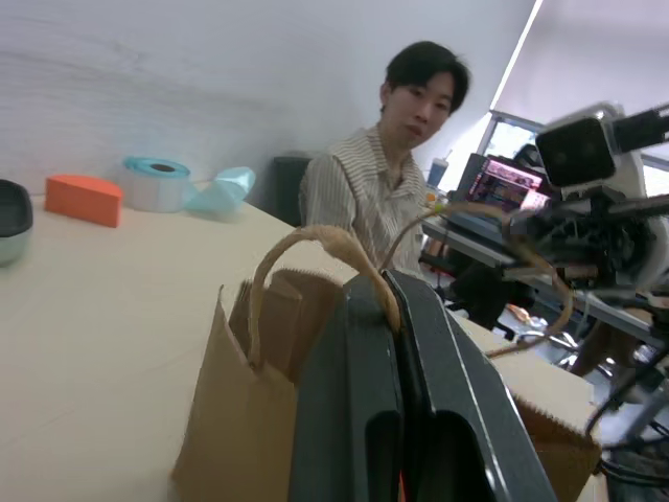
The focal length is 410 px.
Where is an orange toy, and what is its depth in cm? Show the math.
Location: (102, 203)
Edge pixels: (46, 187), (120, 206)
Apparent size = sqrt((120 - 46)^2 + (206 - 187)^2) = 76 px
Actual size ≈ 10.6 cm
Distance = focal length * actual size / apparent size = 410 * 10.6 / 76 = 57.2 cm
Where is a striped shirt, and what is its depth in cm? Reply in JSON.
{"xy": [347, 190], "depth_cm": 90.0}
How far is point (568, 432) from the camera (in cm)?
16.8
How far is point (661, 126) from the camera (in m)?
0.235
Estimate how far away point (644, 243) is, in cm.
24.2
